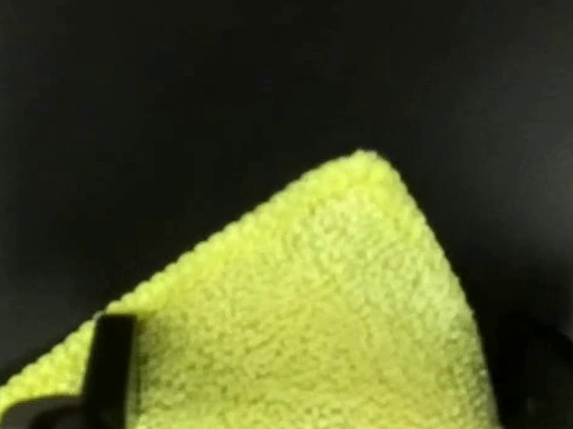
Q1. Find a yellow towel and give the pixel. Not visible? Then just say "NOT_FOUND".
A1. (303, 390)

